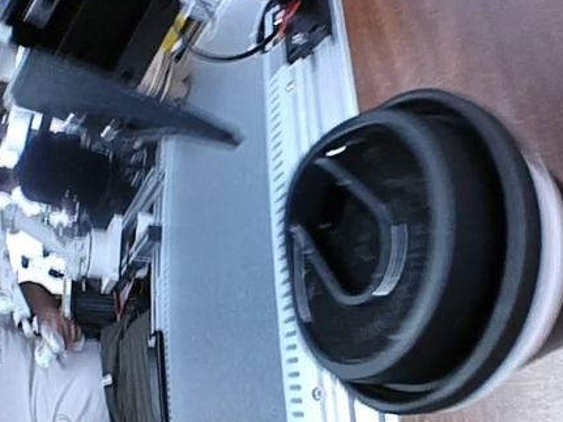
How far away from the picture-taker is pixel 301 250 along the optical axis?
0.129 metres

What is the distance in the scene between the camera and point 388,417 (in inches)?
9.89

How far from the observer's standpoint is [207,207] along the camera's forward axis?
0.572m

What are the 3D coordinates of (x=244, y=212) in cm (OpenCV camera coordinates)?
(-3.8, 0.1, 46.4)

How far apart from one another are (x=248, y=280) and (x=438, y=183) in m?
0.359

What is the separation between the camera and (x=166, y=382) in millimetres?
638

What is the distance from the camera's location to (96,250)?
38.26 inches

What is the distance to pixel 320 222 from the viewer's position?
127 mm

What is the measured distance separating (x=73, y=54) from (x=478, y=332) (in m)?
0.166

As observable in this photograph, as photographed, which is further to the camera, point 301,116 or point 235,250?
point 235,250

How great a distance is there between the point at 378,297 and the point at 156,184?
30.05 inches

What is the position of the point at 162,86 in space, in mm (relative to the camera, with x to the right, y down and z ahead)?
(-206, -211, 724)

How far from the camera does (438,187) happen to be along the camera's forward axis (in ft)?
0.286

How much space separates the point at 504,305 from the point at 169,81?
0.731 meters

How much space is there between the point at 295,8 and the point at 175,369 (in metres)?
0.502

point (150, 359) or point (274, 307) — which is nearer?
point (274, 307)

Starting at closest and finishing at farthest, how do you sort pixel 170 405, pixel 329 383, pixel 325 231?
pixel 325 231 < pixel 329 383 < pixel 170 405

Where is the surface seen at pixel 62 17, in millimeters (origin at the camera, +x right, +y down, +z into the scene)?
(-86, -73, 146)

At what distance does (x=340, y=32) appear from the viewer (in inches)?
14.39

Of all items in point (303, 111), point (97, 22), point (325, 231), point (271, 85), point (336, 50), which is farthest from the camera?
point (271, 85)

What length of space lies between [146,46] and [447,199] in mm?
148

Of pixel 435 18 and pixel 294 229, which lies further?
pixel 435 18

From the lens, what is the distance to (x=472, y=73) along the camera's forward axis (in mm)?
235
